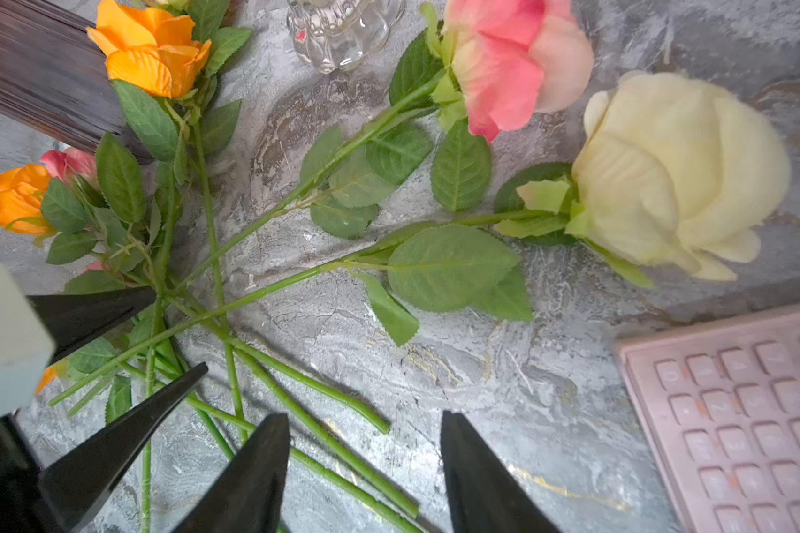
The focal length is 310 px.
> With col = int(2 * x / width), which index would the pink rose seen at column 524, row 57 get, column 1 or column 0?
column 1
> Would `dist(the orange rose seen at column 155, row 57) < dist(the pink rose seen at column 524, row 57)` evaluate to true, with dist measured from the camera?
no
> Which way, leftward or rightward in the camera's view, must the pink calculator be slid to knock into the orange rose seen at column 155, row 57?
leftward
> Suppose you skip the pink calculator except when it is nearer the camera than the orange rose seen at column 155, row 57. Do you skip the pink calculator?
no
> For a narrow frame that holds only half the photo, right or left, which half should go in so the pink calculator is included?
right
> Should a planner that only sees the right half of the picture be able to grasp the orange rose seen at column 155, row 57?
no
